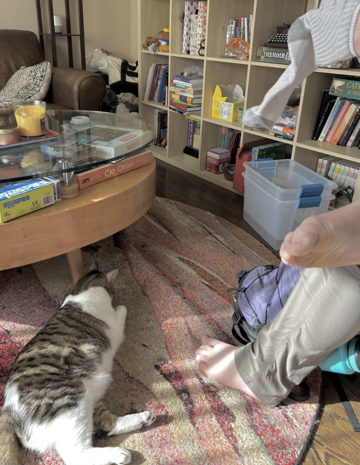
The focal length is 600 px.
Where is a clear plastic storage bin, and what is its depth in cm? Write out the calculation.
Location: (282, 196)
Endpoints: (244, 209), (334, 182)
Size in the image = sqrt((334 - 244)^2 + (209 - 182)^2) = 94 px
Real size ≈ 41.2 cm
Depth = focal length * real size / size in the image = 600 * 41.2 / 94 = 263.0 cm
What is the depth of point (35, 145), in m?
2.346
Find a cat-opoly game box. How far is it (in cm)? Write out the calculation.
Location: (113, 169)
Endpoints: (77, 181), (152, 155)
Size in the image = sqrt((152 - 77)^2 + (181 - 155)^2) = 79 px
Real size ≈ 30.0 cm
Depth = focal length * real size / size in the image = 600 * 30.0 / 79 = 227.8 cm
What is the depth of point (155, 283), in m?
2.348
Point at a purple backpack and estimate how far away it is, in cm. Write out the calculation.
Location: (261, 298)
Endpoints: (234, 336), (284, 264)
Size in the image = sqrt((284 - 234)^2 + (336 - 264)^2) = 88 px
Real size ≈ 28.7 cm
Depth = focal length * real size / size in the image = 600 * 28.7 / 88 = 195.7 cm
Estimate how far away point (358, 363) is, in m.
1.779
